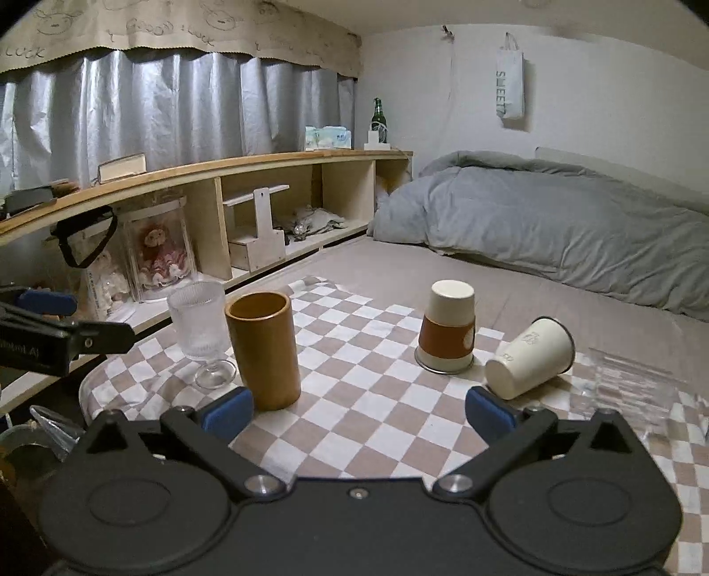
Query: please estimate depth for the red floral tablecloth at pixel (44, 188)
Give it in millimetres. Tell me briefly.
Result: I can't spot any red floral tablecloth.
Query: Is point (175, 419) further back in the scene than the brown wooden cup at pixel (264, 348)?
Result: No.
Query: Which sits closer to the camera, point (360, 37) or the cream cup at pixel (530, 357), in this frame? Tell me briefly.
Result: It looks like the cream cup at pixel (530, 357) is nearer.
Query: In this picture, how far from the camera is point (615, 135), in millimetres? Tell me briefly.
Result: The depth is 892 mm.
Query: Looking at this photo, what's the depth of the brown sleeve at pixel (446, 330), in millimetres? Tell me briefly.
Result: 399 mm, roughly.
